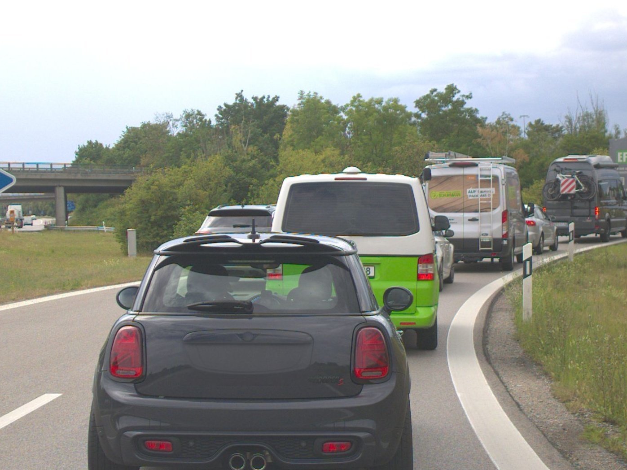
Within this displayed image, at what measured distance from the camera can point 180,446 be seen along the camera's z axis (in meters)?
7.73

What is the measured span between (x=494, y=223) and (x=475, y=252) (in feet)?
2.52

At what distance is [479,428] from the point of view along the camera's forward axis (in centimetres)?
1103

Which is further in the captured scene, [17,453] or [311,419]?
[17,453]

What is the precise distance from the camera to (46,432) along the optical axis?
10658 millimetres

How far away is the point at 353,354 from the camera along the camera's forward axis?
789 cm

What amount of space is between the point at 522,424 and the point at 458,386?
238 cm

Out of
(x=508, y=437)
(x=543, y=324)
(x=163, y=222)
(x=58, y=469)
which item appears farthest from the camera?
(x=163, y=222)

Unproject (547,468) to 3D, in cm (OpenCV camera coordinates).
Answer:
(141, 140, 931)

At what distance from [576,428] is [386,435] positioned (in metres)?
4.14

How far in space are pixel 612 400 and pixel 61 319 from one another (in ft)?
34.4

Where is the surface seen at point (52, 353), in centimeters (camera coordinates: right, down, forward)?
(-279, 127, 1642)

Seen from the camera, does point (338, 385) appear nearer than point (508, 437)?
Yes

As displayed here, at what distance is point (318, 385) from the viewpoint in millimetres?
7938

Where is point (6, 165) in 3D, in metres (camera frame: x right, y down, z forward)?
(-7.35, -1.65, 36.65)

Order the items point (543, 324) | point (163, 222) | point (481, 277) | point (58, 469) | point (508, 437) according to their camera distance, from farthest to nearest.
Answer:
point (163, 222), point (481, 277), point (543, 324), point (508, 437), point (58, 469)

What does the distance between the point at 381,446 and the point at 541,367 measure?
8.32 meters

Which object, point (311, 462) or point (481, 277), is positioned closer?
point (311, 462)

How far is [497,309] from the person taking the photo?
2310 cm

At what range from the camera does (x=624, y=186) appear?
50504 mm

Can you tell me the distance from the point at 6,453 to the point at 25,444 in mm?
299

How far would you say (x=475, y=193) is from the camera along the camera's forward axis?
3444 centimetres

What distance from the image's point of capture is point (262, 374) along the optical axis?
25.9ft
